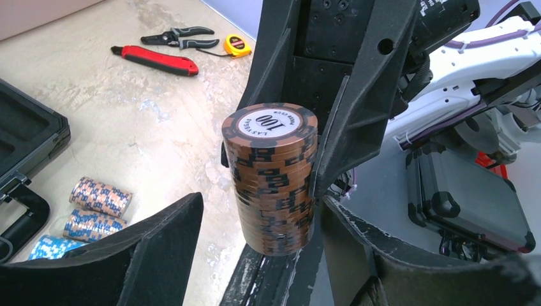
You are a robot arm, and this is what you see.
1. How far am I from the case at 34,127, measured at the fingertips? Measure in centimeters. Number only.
40.1
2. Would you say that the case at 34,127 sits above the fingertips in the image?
yes
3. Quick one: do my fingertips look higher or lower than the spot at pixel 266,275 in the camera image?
higher
